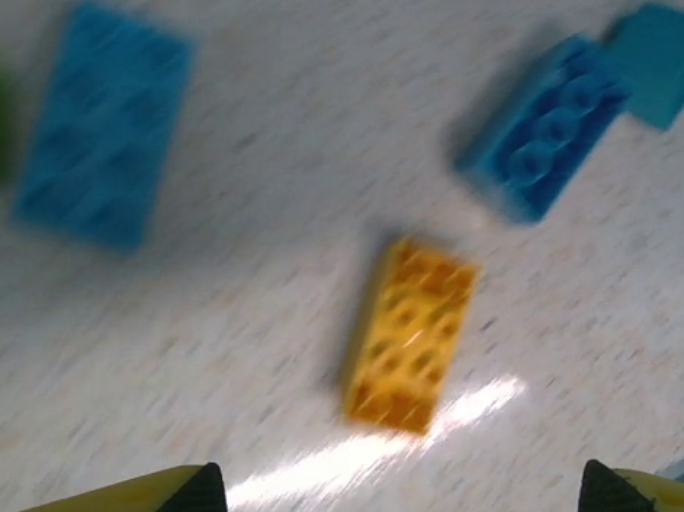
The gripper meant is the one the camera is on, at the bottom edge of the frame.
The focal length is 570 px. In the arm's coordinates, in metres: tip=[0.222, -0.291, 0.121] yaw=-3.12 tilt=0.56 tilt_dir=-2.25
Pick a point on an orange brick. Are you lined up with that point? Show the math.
Orange brick: pixel (410, 329)
Going straight down, the gripper lands at: (288, 373)
Gap right in the image ≈ 0.036 m
Gap up in the image ≈ 0.015 m
Image right, in the arm's axes = (cos(yaw), sin(yaw)) = (cos(-3.12), sin(-3.12)) = (-1.000, -0.022)
Image up, in the arm's axes = (-sin(yaw), cos(yaw)) = (0.022, -1.000)
Move = gap right × image right + gap up × image up = 0.036 × (-1.000, -0.022) + 0.015 × (0.022, -1.000) = (-0.036, -0.016) m
Goal = tip + move = (0.222, -0.291) + (-0.036, -0.016) = (0.186, -0.307) m
Length of the move = √((-0.036)² + (-0.016)²) = 0.039 m
Lined up (within 0.02 m)? 0.039 ≥ 0.02, so no
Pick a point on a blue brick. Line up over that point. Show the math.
Blue brick: pixel (549, 145)
Going straight down, the gripper lands at: (288, 373)
Gap right in the image ≈ 0.088 m
Gap up in the image ≈ 0.078 m
Image right, in the arm's axes = (cos(yaw), sin(yaw)) = (cos(-3.12), sin(-3.12)) = (-1.000, -0.022)
Image up, in the arm's axes = (-sin(yaw), cos(yaw)) = (0.022, -1.000)
Move = gap right × image right + gap up × image up = 0.088 × (-1.000, -0.022) + 0.078 × (0.022, -1.000) = (-0.086, -0.080) m
Goal = tip + move = (0.222, -0.291) + (-0.086, -0.080) = (0.136, -0.371) m
Length of the move = √((-0.086)² + (-0.080)²) = 0.117 m
Lined up to begin with (within 0.02 m)? 0.117 ≥ 0.02, so no
